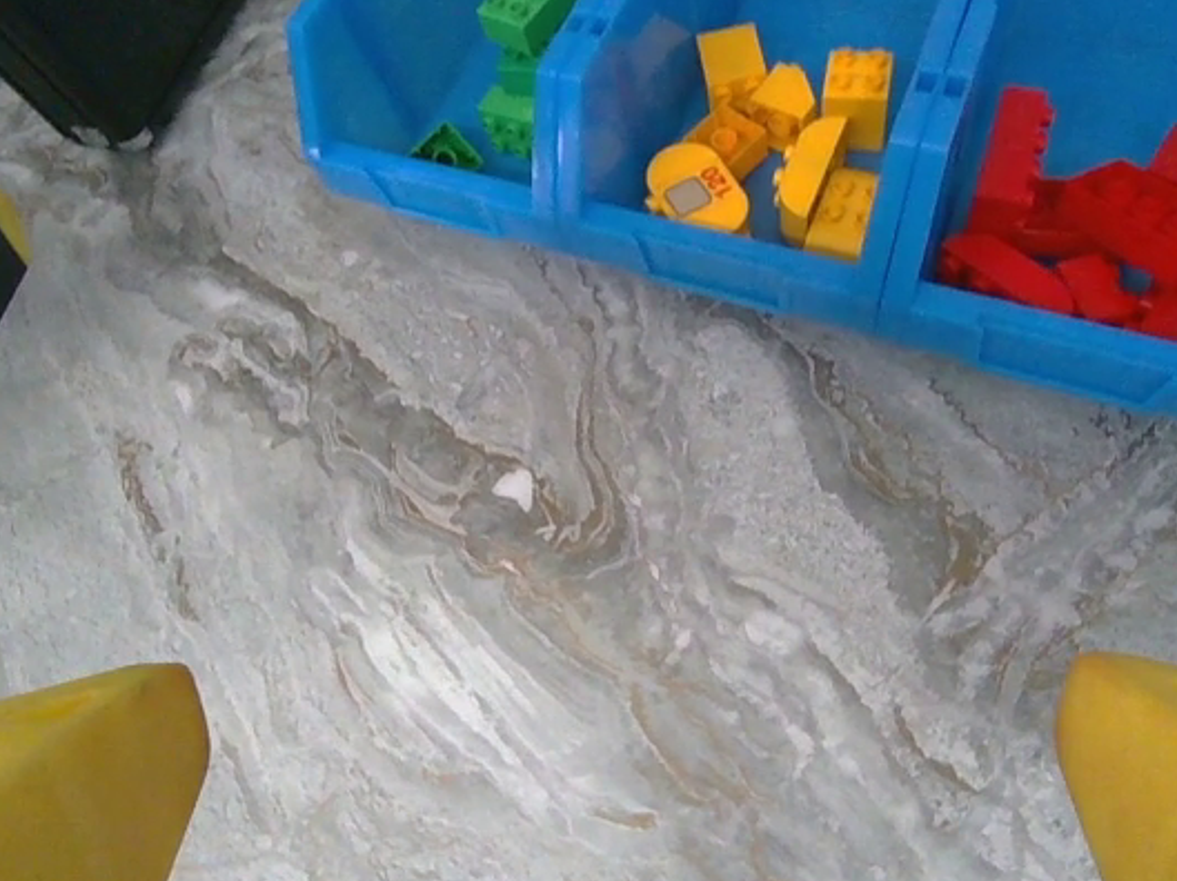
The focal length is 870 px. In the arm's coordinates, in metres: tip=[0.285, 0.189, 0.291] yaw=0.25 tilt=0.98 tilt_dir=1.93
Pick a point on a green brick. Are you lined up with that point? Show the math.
Green brick: at (523, 14)
Spot straight below the gripper: (758, 824)
Error right in the picture: about -0.079 m
Error up in the picture: about 0.366 m
Picture right, in the arm's axes = (cos(yaw), sin(yaw)) = (cos(0.25), sin(0.25)) = (0.969, 0.247)
Picture up, in the arm's axes = (-sin(yaw), cos(yaw)) = (-0.247, 0.969)
Move = error right * picture right + error up * picture up = -0.079 * (0.969, 0.247) + 0.366 * (-0.247, 0.969) = (-0.167, 0.335) m
New position = tip + move = (0.285, 0.189) + (-0.167, 0.335) = (0.118, 0.524) m
Distance to move = sqrt((-0.167)^2 + 0.335^2) = 0.374 m
Lined up (within 0.02 m)? 0.374 >= 0.02, so no
